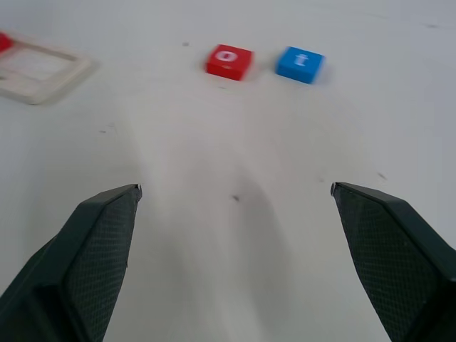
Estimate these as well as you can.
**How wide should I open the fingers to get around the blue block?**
Roughly 1.2 inches

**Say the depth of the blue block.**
Roughly 8.6 inches

